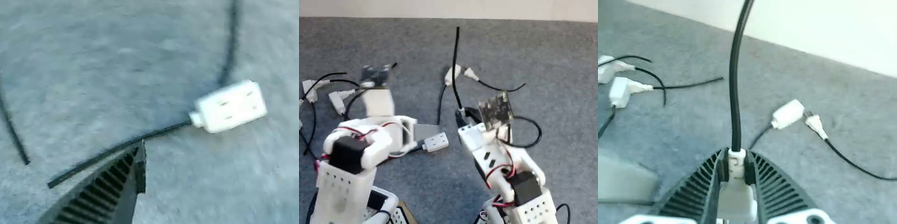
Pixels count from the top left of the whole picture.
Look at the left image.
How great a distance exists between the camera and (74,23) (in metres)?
0.306

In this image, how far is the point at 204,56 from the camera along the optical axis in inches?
11.08

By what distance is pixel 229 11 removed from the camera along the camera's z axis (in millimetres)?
282

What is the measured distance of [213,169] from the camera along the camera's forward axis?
27.0cm

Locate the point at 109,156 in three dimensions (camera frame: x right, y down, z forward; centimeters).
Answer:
(-3.6, 4.0, 28.6)

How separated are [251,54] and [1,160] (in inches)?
9.90

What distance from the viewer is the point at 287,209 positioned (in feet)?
0.848

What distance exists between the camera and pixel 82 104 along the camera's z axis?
296 millimetres

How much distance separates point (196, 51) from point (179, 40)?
1.9 cm

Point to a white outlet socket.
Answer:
[230, 107]

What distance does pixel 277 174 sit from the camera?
0.861 feet

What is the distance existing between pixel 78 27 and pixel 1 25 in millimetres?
82

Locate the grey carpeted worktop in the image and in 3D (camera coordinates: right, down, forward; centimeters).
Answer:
(116, 35), at (-3.1, -7.2, 29.7)

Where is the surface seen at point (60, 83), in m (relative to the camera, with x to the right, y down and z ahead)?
(-0.085, -0.027, 0.302)

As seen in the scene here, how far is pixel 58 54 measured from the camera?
306 millimetres

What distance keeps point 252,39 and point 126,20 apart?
117 millimetres
